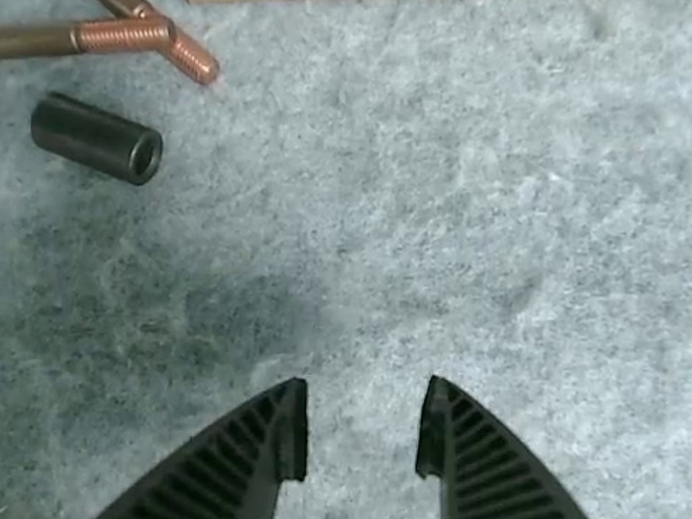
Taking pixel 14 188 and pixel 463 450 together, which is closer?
pixel 463 450

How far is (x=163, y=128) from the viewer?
0.201m

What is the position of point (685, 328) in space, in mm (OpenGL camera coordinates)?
(96, -20, -179)

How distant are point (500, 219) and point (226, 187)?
84mm

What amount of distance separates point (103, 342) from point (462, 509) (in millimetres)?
130

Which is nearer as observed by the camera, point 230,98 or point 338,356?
point 338,356

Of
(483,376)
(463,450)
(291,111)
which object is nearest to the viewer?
(463,450)

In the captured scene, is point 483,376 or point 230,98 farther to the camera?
point 230,98

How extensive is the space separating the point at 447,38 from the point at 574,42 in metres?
0.040

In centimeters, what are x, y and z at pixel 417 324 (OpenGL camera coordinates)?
(2.1, -1.9, -18.2)

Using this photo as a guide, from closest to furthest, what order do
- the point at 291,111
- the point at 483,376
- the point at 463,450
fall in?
1. the point at 463,450
2. the point at 483,376
3. the point at 291,111

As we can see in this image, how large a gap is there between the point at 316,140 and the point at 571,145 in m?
0.078

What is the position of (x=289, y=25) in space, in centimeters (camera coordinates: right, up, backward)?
(-1.8, 7.5, -20.7)

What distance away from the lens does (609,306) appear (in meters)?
0.181

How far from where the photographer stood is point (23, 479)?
17.8 cm

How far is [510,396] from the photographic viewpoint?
0.177 meters

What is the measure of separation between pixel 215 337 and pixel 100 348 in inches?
1.33

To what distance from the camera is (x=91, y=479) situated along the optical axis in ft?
0.581

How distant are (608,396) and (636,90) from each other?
0.309 ft

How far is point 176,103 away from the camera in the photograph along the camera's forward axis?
0.202 metres

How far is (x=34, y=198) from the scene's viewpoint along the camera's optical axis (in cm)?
19.7

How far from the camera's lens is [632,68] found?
19.9 cm

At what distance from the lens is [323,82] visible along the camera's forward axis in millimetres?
202
